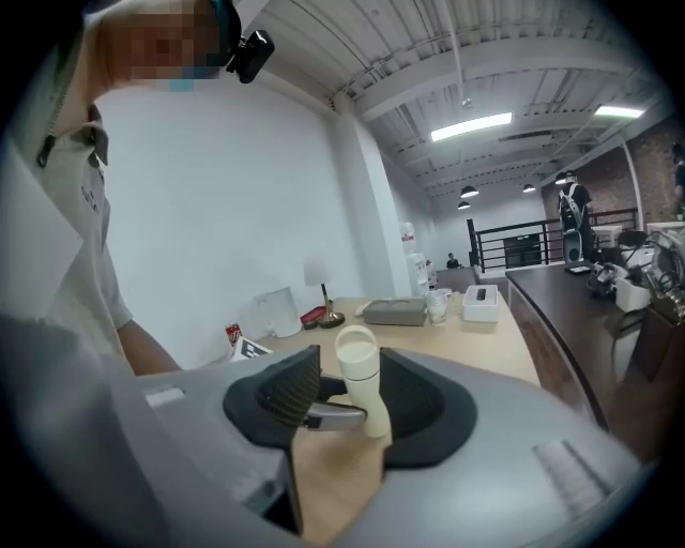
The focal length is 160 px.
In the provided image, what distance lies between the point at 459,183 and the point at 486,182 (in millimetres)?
935

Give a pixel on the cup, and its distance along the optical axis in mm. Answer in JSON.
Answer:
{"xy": [359, 380], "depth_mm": 192}

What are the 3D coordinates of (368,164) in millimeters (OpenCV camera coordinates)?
(215, -1011, 1398)

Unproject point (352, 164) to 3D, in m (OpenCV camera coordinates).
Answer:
(0.060, -1.010, 1.403)

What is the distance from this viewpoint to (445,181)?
4162 millimetres

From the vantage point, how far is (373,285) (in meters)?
1.52

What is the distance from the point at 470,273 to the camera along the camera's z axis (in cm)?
326.5

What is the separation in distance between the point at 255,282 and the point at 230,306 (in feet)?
0.55

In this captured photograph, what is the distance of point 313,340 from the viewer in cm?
61.5

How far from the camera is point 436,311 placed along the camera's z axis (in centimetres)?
49.2

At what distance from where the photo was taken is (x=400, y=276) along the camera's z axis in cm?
161.2

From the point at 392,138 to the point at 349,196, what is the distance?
2.05 meters

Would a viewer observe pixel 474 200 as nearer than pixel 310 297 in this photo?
No

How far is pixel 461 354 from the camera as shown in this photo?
33.4 cm

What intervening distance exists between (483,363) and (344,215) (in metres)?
1.35

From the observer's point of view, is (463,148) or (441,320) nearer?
(441,320)

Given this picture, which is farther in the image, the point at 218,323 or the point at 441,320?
the point at 218,323

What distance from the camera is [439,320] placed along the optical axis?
1.617ft
